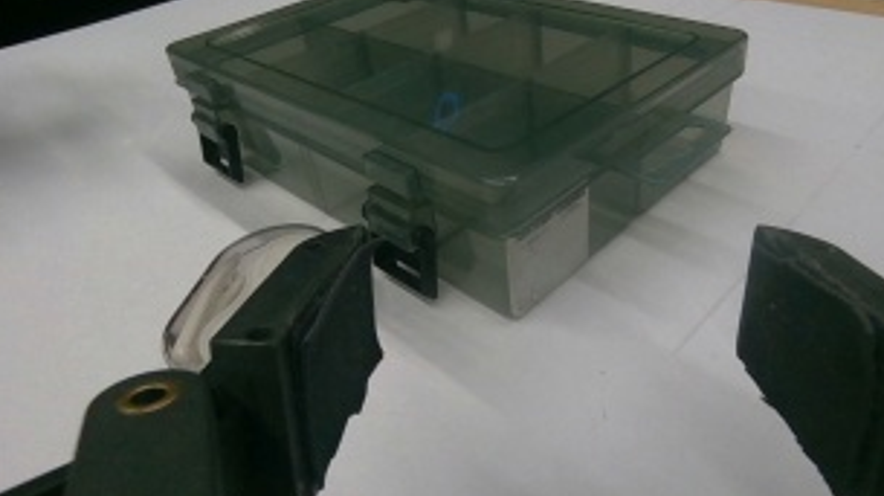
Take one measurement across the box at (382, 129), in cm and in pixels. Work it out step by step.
Real size ~ 19.1 cm
Edge pixels: (193, 97), (678, 181)
Apparent size = sqrt((678 - 193)**2 + (181 - 97)**2) = 492 px
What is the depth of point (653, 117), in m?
0.192
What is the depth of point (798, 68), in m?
0.305
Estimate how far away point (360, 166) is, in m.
0.192
